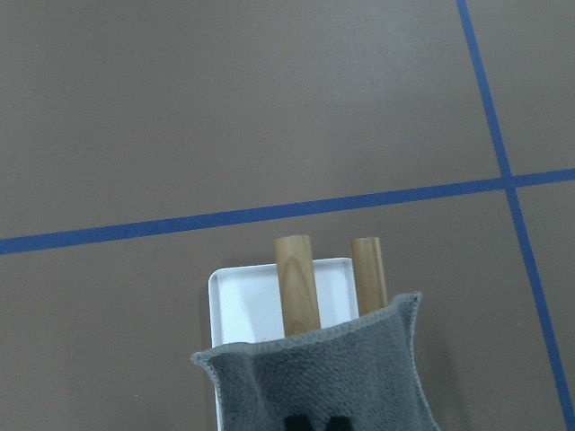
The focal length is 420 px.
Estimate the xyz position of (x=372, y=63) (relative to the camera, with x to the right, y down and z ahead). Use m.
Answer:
(0.071, -0.129, 0.349)

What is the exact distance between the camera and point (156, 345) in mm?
276

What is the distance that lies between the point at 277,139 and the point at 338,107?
0.06m

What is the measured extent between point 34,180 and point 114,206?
0.179ft

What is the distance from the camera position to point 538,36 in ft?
1.28

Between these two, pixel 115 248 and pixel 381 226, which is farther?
pixel 381 226

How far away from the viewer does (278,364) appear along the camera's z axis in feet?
0.50

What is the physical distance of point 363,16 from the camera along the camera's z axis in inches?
14.03

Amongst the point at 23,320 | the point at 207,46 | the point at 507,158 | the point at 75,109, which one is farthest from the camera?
the point at 507,158

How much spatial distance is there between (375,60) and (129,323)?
0.917ft

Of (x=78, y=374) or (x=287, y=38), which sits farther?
(x=287, y=38)

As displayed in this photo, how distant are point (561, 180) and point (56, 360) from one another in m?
0.42

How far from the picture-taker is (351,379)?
154 mm

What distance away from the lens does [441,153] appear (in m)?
0.35

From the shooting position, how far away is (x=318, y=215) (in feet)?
1.03

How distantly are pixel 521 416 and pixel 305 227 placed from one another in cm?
21.8

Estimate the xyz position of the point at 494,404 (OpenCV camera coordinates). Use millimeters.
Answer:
(155, 140, 313)

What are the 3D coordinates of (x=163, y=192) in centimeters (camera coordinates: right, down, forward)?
(-8.8, -1.8, 29.6)

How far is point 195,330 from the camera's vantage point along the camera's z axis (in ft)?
0.93

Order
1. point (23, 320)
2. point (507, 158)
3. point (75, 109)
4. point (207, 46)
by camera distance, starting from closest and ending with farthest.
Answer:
point (23, 320) < point (75, 109) < point (207, 46) < point (507, 158)

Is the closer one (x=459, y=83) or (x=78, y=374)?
(x=78, y=374)

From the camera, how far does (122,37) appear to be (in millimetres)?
311

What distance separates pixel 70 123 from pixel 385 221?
0.24 m
